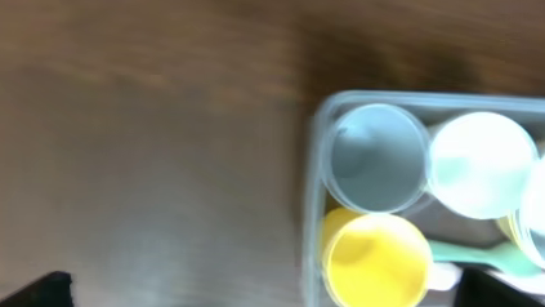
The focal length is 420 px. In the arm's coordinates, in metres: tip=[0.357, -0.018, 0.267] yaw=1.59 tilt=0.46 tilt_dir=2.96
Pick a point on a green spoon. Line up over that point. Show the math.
Green spoon: pixel (503, 257)
Where the gripper would land: (224, 177)
Offset right in the picture ≈ 0.260 m
Offset up in the picture ≈ -0.074 m
Picture right, in the arm's axes = (cos(yaw), sin(yaw)) = (cos(1.59), sin(1.59)) = (-0.019, 1.000)
Picture up, in the arm's axes = (-sin(yaw), cos(yaw)) = (-1.000, -0.019)
Move = offset right × picture right + offset up × picture up = 0.260 × (-0.019, 1.000) + (-0.074) × (-1.000, -0.019) = (0.069, 0.261) m
Goal = tip + move = (0.357, -0.018) + (0.069, 0.261) = (0.426, 0.243) m
Distance to move = √(0.069² + 0.261²) = 0.270 m
Lined up before the move (within 0.02 m)? 0.270 ≥ 0.02, so no
